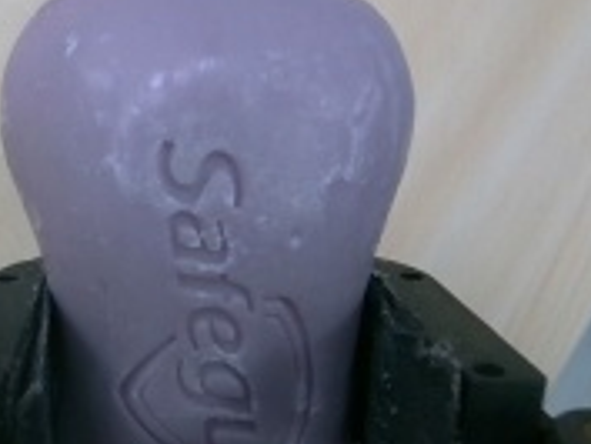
Estimate the depth separation of the point at x=569, y=88 relative to the point at x=5, y=225. 4.7 centimetres
depth check: the point at x=158, y=375 vs the point at x=579, y=322, which is farther the point at x=579, y=322
Please compute the straight-line distance between the point at x=242, y=278 and the point at x=569, y=88. 12.9 centimetres
Kindly provide the distance between the point at x=429, y=121 and the point at x=579, y=322. 5.8 centimetres
Depth estimate for the point at x=532, y=191, please. 17.5 centimetres
Looking at this photo, is the point at x=242, y=278 farther from the camera than the point at x=429, y=121? no
Measure the straight-line distance from the point at x=158, y=375 to the point at x=532, y=191. 12.2 centimetres
